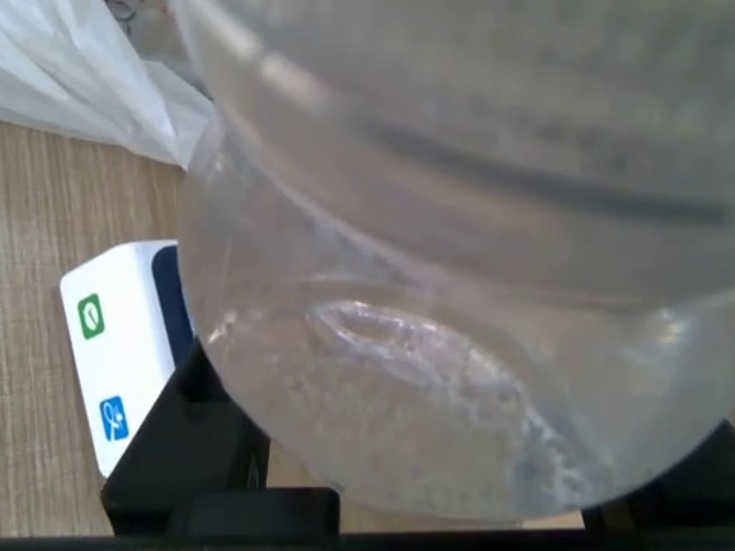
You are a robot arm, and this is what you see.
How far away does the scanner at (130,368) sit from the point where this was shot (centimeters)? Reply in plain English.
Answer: Approximately 20.6 centimetres.
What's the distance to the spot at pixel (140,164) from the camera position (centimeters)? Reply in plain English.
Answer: Depth: 28.7 centimetres.
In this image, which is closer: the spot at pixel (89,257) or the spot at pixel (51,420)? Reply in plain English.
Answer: Closer: the spot at pixel (51,420)
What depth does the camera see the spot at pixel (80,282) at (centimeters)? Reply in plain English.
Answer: Its depth is about 22.0 centimetres.
